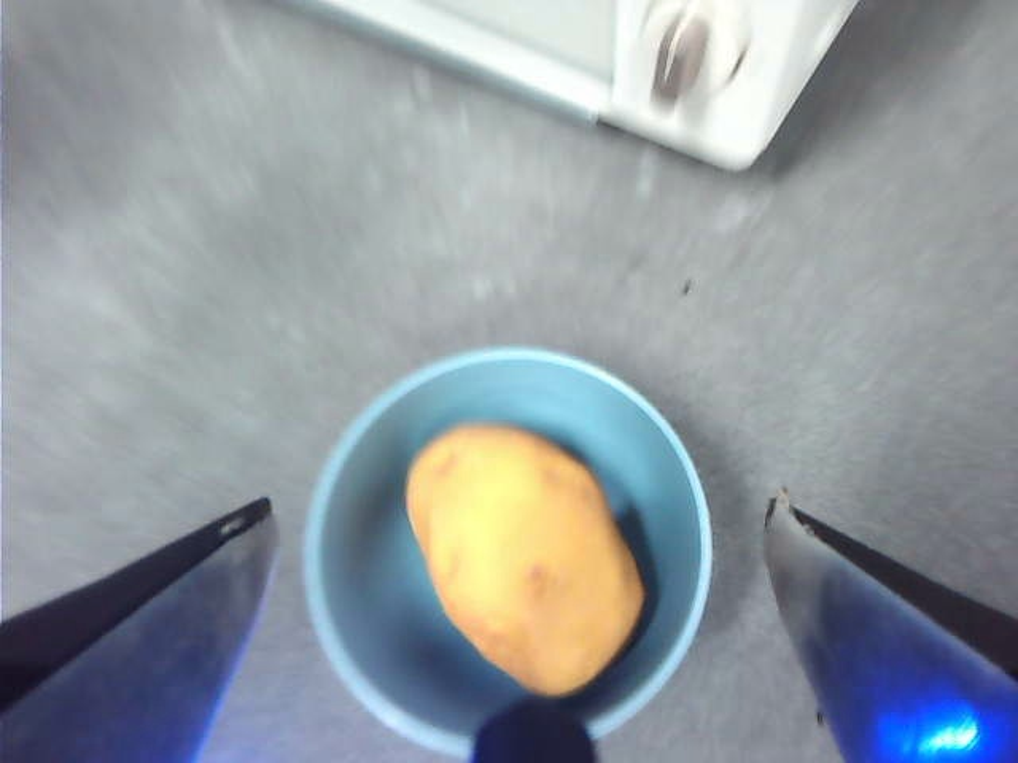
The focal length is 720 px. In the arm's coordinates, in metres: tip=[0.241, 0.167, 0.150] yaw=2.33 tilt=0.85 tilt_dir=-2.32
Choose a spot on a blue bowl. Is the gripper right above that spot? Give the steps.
Blue bowl: pixel (358, 549)
Where the gripper would land: (537, 603)
Offset right in the image ≈ -0.060 m
Offset up in the image ≈ 0.020 m
Image right, in the arm's axes = (cos(yaw), sin(yaw)) = (cos(2.33), sin(2.33)) = (-0.688, 0.725)
Image up, in the arm's axes = (-sin(yaw), cos(yaw)) = (-0.725, -0.688)
Move = offset right × image right + offset up × image up = -0.060 × (-0.688, 0.725) + 0.020 × (-0.725, -0.688) = (0.027, -0.057) m
New position = tip + move = (0.241, 0.167) + (0.027, -0.057) = (0.268, 0.110) m
Distance to move = √(0.027² + (-0.057)²) = 0.063 m
Lined up (within 0.02 m)? 0.063 ≥ 0.02, so no
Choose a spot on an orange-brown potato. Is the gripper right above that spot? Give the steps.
Orange-brown potato: pixel (525, 557)
Where the gripper would land: (537, 603)
Offset right in the image ≈ -0.003 m
Offset up in the image ≈ 0.013 m
Image right, in the arm's axes = (cos(yaw), sin(yaw)) = (cos(2.33), sin(2.33)) = (-0.688, 0.725)
Image up, in the arm's axes = (-sin(yaw), cos(yaw)) = (-0.725, -0.688)
Move = offset right × image right + offset up × image up = -0.003 × (-0.688, 0.725) + 0.013 × (-0.725, -0.688) = (-0.007, -0.011) m
New position = tip + move = (0.241, 0.167) + (-0.007, -0.011) = (0.234, 0.156) m
Distance to move = √((-0.007)² + (-0.011)²) = 0.013 m
Lined up (within 0.02 m)? 0.013 < 0.02, so yes
